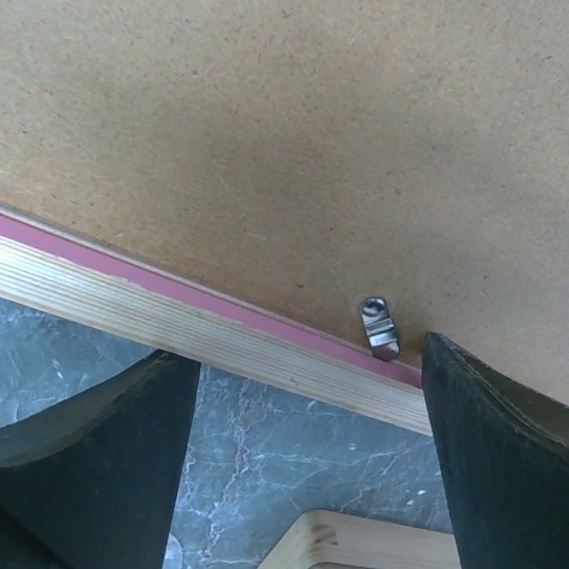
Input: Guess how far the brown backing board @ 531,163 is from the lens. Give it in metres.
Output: 0.124 meters
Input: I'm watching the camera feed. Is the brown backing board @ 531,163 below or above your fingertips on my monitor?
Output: Above
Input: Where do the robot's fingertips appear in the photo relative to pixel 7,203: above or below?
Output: Below
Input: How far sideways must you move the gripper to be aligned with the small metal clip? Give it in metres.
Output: Right 0.020 meters
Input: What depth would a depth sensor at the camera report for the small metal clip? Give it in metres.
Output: 0.147 meters
